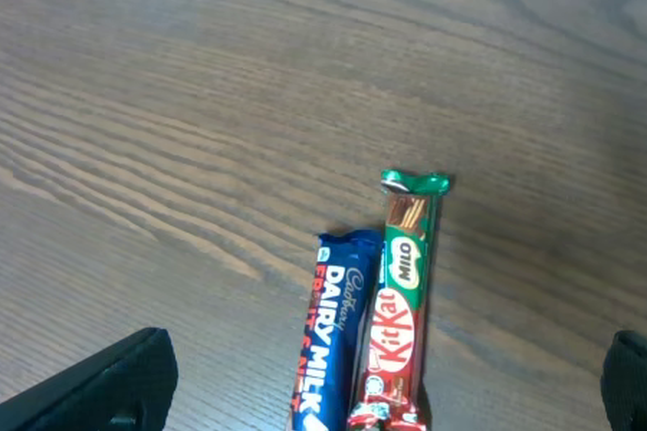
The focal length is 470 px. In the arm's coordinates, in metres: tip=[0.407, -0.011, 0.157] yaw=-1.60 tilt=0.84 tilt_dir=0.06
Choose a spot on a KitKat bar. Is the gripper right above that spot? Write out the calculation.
KitKat bar: pixel (386, 410)
Spot straight below the gripper: (409, 368)
Error right in the image ≈ -0.012 m
Error up in the image ≈ -0.019 m
Image right, in the arm's axes = (cos(yaw), sin(yaw)) = (cos(-1.60), sin(-1.60)) = (-0.029, -1.000)
Image up, in the arm's axes = (-sin(yaw), cos(yaw)) = (1.000, -0.029)
Move = error right × image right + error up × image up = -0.012 × (-0.029, -1.000) + (-0.019) × (1.000, -0.029) = (-0.019, 0.013) m
Target = tip + move = (0.407, -0.011) + (-0.019, 0.013) = (0.388, 0.002) m
Length of the move = √((-0.019)² + 0.013²) = 0.023 m
Lined up (within 0.02 m)? 0.023 ≥ 0.02, so no
